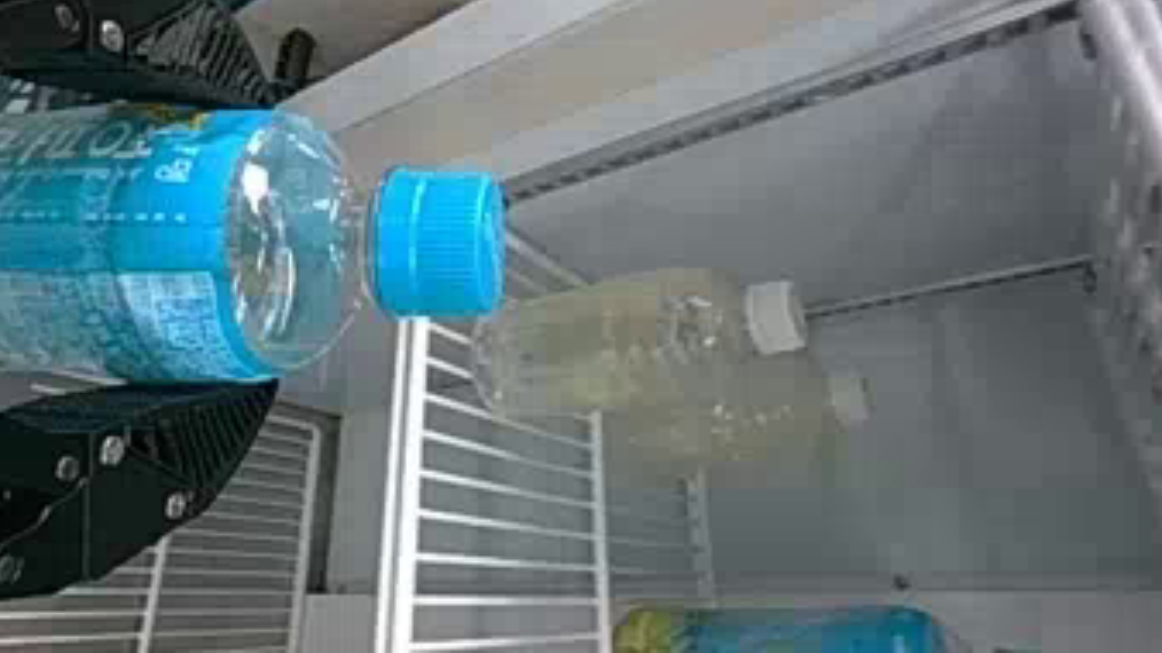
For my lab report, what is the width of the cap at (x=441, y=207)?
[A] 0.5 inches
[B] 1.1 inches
B

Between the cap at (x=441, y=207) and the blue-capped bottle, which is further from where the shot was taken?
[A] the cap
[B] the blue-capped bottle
A

